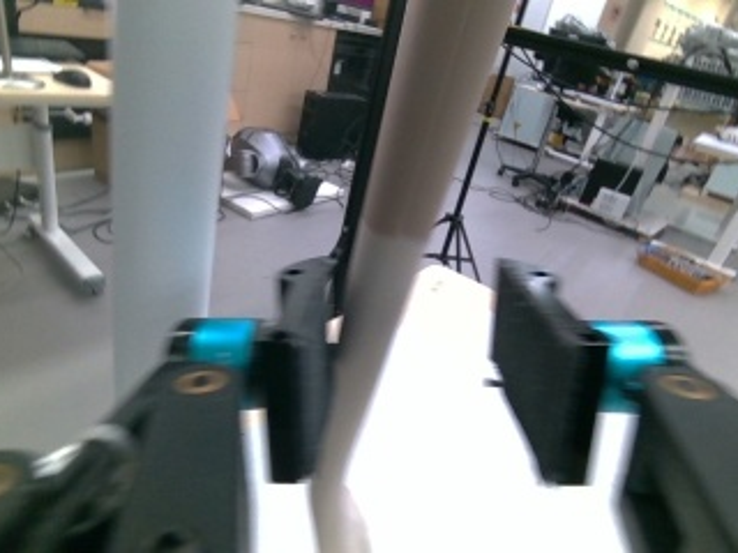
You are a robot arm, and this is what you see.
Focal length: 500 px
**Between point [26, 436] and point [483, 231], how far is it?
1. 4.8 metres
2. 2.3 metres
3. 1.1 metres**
2. 2.3 metres

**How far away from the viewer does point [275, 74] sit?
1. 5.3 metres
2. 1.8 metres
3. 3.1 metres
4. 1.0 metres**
3. 3.1 metres

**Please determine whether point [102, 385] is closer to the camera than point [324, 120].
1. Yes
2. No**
1. Yes

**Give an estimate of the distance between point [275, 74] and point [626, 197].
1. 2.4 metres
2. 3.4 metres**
1. 2.4 metres

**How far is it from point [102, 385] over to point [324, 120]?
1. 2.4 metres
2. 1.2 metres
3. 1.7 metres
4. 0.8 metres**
1. 2.4 metres

